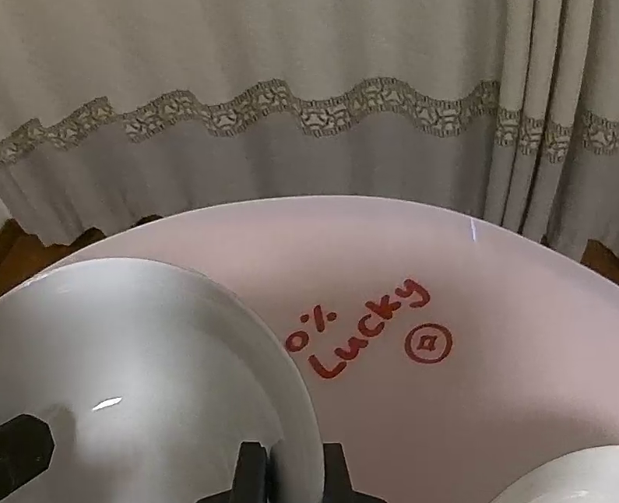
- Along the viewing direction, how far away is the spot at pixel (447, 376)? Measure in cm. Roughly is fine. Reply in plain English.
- The spot at pixel (447, 376) appears at a camera distance of 20 centimeters.
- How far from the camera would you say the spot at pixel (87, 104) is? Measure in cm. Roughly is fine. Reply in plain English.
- From the lens, the spot at pixel (87, 104) is about 96 centimeters away.
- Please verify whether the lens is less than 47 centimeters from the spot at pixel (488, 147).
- No
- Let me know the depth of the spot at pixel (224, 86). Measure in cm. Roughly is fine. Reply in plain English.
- From where the picture was taken, the spot at pixel (224, 86) is about 90 centimeters away.
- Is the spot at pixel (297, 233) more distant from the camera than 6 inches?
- Yes
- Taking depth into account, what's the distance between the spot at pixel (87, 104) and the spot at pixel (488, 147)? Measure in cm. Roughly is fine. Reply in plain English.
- The real-world distance between the spot at pixel (87, 104) and the spot at pixel (488, 147) is approximately 85 centimeters.
